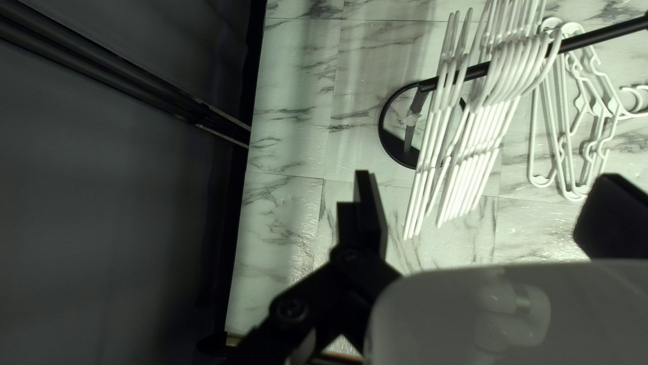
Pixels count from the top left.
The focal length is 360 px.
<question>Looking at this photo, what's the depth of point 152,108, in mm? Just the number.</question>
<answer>620</answer>
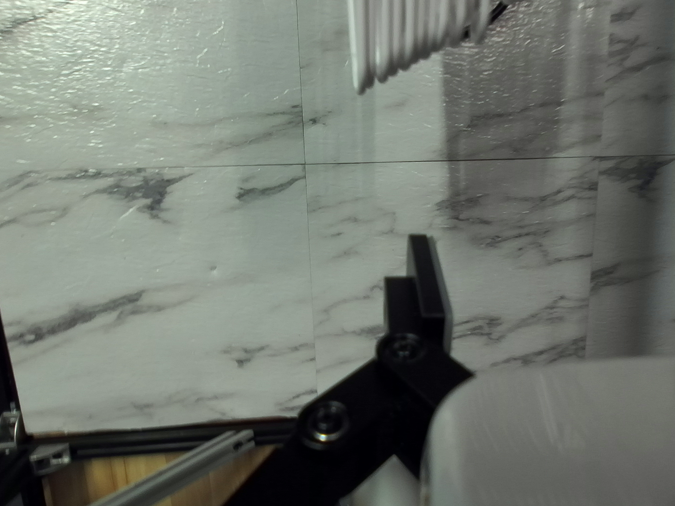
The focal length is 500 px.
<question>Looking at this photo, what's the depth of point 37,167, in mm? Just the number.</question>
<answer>512</answer>
